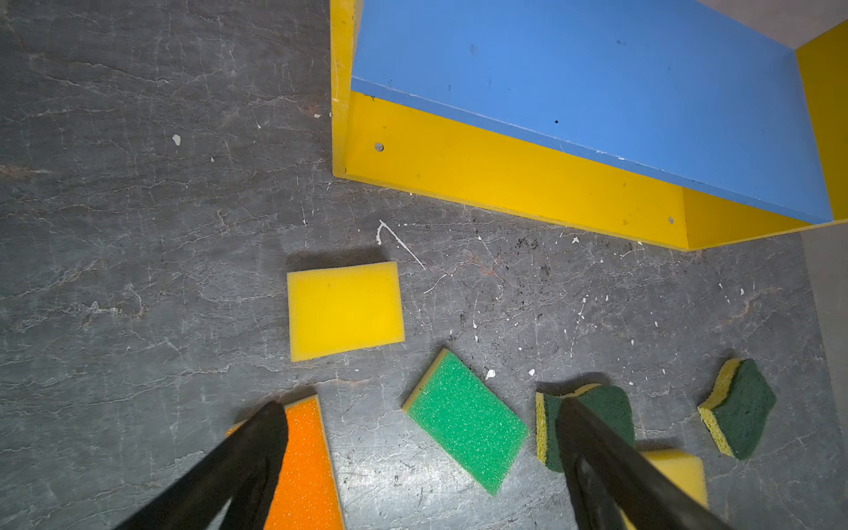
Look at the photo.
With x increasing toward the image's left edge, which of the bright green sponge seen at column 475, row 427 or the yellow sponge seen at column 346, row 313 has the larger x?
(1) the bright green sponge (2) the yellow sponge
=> (2)
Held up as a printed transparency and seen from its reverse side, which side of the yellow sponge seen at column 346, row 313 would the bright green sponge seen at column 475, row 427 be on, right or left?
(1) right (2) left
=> (2)
